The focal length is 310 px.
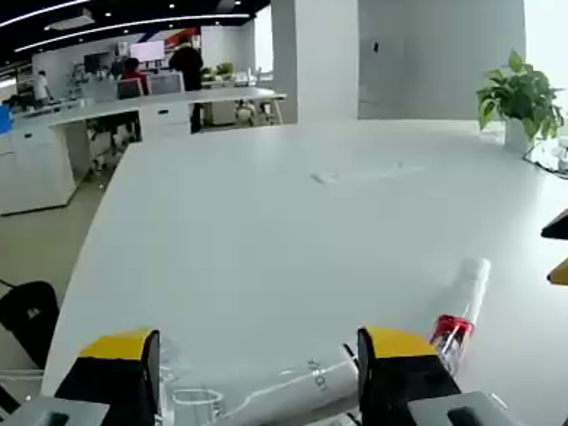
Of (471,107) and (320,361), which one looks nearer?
(320,361)

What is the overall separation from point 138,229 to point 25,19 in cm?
583.0

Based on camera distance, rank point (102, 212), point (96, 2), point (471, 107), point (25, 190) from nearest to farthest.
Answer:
point (102, 212)
point (25, 190)
point (471, 107)
point (96, 2)

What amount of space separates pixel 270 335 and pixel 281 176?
429 millimetres

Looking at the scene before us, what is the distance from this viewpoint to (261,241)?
0.428 meters

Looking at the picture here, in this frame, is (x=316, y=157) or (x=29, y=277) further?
(x=29, y=277)

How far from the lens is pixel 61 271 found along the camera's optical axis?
1375 millimetres

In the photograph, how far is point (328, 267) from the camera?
0.375 m

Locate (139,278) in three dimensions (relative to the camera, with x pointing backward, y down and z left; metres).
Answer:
(-0.343, 0.084, 0.176)

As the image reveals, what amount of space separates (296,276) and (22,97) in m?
5.592

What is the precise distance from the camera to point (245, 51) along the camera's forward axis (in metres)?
4.747

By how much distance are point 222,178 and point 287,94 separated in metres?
2.350

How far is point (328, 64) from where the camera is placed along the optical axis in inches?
100.30

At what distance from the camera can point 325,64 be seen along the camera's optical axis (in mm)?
2538

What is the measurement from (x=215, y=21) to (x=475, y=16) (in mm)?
4401

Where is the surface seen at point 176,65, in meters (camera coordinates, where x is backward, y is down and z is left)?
(-3.326, -1.827, 1.322)

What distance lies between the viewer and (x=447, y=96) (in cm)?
237.3

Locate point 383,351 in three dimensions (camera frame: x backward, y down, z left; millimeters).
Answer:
(-87, 44, -32)

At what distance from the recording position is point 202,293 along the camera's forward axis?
0.329 m

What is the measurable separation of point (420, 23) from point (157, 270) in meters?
3.137

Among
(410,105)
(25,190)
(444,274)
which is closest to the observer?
(444,274)

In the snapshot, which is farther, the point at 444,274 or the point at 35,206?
the point at 35,206

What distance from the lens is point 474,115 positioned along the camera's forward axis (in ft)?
7.127
